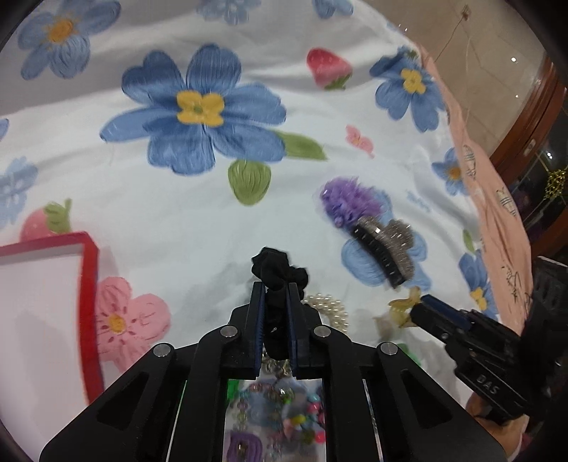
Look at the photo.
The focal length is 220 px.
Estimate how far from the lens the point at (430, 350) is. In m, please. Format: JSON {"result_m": 0.186}
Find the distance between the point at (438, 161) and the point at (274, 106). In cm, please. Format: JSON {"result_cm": 42.5}
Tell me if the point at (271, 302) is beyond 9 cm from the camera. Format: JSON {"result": true}
